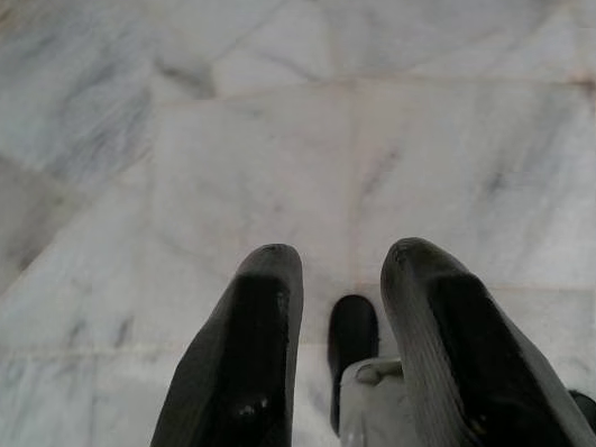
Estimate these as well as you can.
Give me the range from the camera to the spot at (586,238). Measure in mm. Number only. 656
What is the depth value of the spot at (583,261), in mm? Number only. 651
Where along the depth axis is the spot at (47,410), counting from the camera, in mm? Number only. 684
At what distance from the camera does the spot at (580,302) appear, in mm? Number only. 641
distance from camera to the spot at (445,181), in mm? Number only. 689
How far off is the spot at (21,204) from whoever took this picture, in mm? Number only. 774
In three-dimensional space, how far apart are the spot at (21,204) and the spot at (445,181), in mm? Number only. 691
For this image, determine the depth of the spot at (97,217). Measure in mm. Number only. 732
